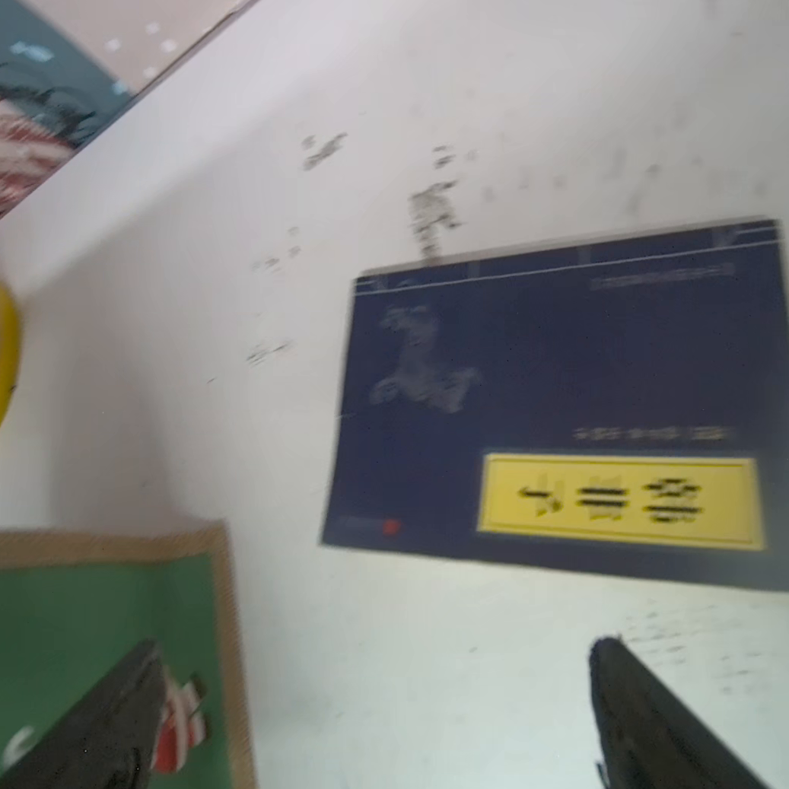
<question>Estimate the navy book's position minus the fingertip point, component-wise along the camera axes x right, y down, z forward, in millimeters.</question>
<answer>(78, -35, 112)</answer>
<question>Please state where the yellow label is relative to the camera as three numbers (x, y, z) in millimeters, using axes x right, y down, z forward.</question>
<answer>(83, 43, 189)</answer>
